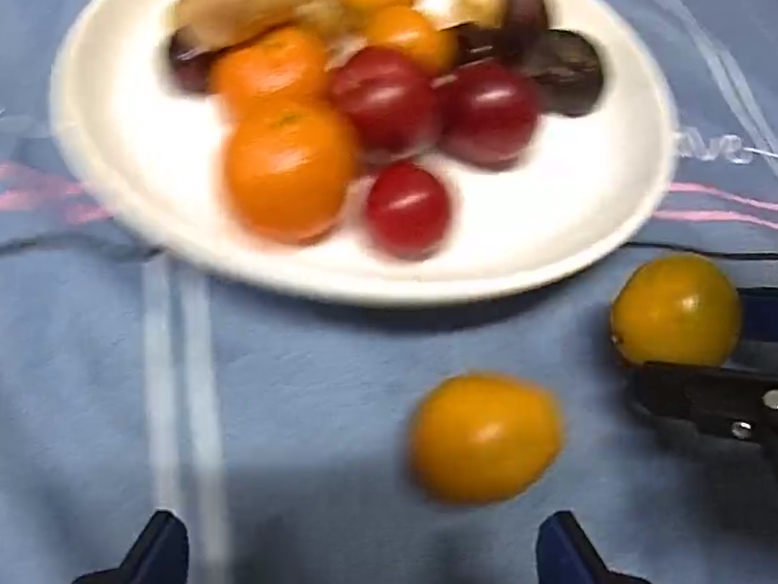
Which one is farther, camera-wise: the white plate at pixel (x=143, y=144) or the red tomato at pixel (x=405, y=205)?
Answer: the white plate
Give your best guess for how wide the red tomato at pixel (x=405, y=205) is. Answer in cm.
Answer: 2.7 centimeters
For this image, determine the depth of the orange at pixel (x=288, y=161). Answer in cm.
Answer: 16.7 centimeters
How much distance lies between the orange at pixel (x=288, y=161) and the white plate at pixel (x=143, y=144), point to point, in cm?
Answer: 7.4 centimeters
